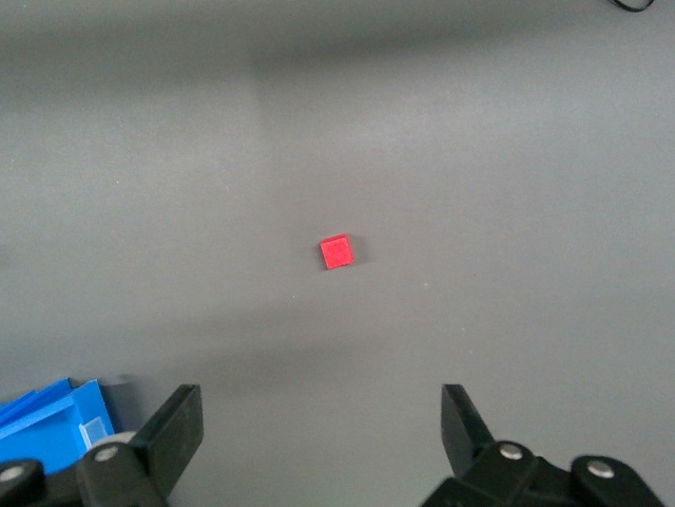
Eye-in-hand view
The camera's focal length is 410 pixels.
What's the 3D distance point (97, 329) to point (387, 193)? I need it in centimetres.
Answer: About 46.8 centimetres
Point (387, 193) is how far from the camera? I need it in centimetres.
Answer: About 56.0 centimetres
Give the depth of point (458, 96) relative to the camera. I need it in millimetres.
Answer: About 536 millimetres
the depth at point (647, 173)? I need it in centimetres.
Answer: About 54.9 centimetres
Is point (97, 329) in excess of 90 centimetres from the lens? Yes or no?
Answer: No
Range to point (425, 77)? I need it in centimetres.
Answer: About 53.3 centimetres
